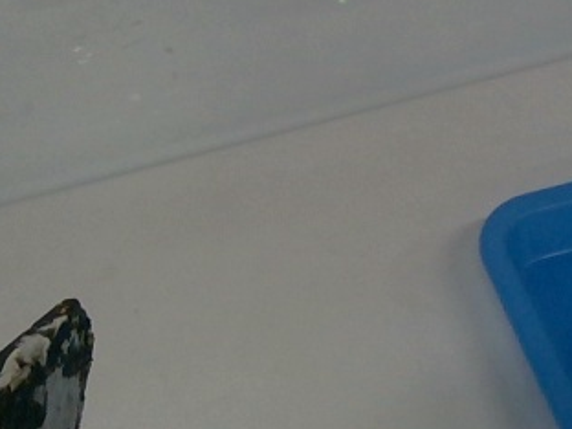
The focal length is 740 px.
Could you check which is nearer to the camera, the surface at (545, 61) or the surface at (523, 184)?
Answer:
the surface at (523, 184)
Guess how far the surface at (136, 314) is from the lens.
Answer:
0.424 metres
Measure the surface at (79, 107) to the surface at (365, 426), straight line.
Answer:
0.273 metres
